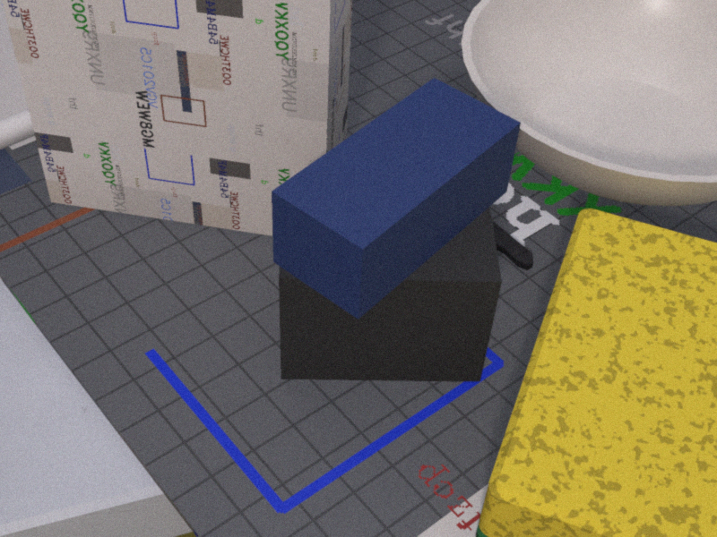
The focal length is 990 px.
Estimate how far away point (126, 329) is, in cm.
29.7
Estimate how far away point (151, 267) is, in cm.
31.6
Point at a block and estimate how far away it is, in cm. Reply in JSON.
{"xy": [392, 195], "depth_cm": 24.3}
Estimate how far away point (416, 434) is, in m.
0.28
